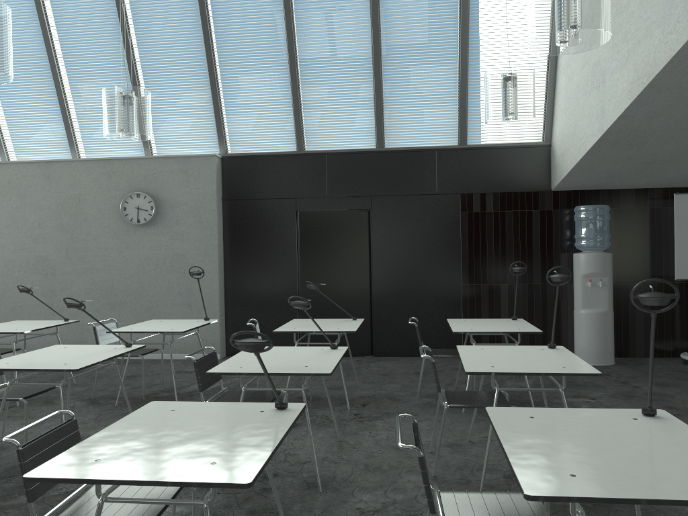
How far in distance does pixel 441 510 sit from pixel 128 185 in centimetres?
645

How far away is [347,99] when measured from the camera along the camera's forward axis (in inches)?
283

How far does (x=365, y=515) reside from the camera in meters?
2.98

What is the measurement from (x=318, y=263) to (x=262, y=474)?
3.89 metres

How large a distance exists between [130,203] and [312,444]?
5.05m

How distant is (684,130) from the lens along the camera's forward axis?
505cm

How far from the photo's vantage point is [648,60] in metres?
4.16

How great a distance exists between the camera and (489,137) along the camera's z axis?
7161 mm

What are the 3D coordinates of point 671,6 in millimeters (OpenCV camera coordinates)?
(2090, -1605, 3801)

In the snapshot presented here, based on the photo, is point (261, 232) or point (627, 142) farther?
point (261, 232)

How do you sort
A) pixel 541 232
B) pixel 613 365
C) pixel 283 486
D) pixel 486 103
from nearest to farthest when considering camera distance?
pixel 283 486
pixel 486 103
pixel 613 365
pixel 541 232

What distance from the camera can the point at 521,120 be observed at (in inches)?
179

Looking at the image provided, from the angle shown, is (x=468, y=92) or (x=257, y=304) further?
(x=257, y=304)

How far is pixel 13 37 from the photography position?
23.9ft

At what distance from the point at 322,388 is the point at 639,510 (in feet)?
12.0

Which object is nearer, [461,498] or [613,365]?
[461,498]

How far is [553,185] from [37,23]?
649 cm

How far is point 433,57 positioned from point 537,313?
3.25m

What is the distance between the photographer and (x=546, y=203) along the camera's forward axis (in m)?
7.06

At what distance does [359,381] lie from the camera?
19.6ft

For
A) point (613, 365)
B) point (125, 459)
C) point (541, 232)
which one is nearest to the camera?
point (125, 459)

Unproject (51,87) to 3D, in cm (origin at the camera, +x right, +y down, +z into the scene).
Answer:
(-367, -215, 748)

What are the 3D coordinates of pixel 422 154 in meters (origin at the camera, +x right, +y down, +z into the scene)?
(0.96, -1.26, 7.23)
